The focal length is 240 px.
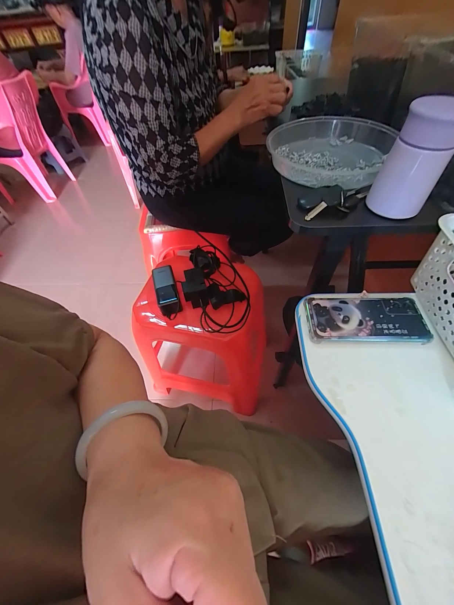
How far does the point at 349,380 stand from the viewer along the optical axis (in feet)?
1.04

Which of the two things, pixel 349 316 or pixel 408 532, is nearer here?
pixel 408 532

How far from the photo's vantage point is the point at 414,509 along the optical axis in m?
0.24

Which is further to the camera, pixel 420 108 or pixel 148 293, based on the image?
pixel 148 293

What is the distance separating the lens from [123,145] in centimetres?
65.5

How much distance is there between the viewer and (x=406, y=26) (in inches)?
32.97

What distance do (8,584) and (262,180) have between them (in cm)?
80.6

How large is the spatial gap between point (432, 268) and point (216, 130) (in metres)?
0.52

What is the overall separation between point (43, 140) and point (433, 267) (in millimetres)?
2807

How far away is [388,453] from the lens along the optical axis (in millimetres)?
272

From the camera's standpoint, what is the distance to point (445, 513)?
0.778 feet

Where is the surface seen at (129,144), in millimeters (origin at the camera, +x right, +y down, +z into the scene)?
(-258, -419, 640)

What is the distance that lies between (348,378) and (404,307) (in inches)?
6.16

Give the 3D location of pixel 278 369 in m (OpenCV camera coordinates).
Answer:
(0.210, 0.272, 0.975)

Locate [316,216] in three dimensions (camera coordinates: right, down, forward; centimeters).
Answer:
(13.6, -13.2, 36.9)

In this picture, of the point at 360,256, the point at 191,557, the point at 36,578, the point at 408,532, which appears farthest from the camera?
the point at 360,256

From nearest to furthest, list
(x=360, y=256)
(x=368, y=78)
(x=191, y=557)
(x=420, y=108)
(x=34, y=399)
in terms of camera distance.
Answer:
(x=191, y=557)
(x=34, y=399)
(x=420, y=108)
(x=360, y=256)
(x=368, y=78)

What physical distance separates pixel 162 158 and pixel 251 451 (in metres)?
0.59

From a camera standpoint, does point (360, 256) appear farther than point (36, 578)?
Yes

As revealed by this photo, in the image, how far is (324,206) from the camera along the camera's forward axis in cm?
36.8

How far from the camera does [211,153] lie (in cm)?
57.4

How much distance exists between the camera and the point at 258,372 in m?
1.00

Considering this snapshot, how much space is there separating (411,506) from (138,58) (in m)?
0.81
